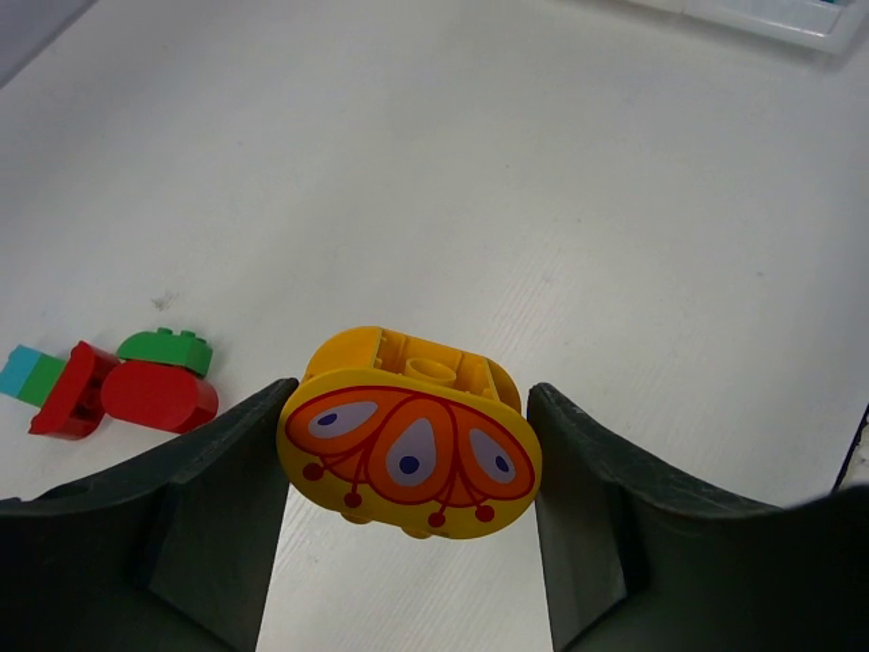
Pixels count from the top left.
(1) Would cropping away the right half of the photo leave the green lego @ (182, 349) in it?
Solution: Yes.
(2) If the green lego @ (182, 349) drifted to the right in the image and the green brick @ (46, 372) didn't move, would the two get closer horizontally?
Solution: No.
